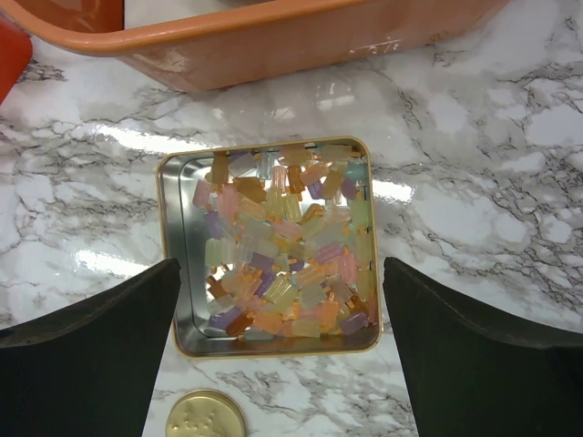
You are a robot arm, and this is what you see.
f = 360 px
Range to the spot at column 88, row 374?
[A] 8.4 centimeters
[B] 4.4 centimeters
A
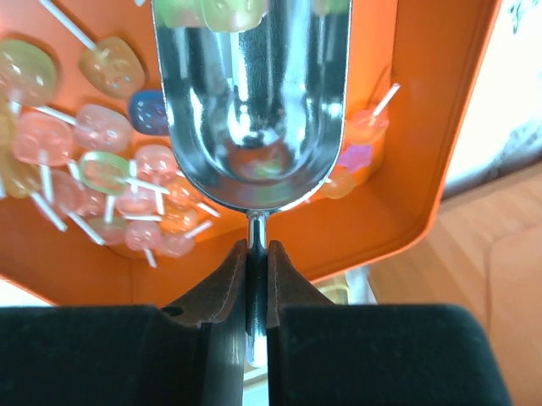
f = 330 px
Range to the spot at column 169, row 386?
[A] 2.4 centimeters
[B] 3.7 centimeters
B
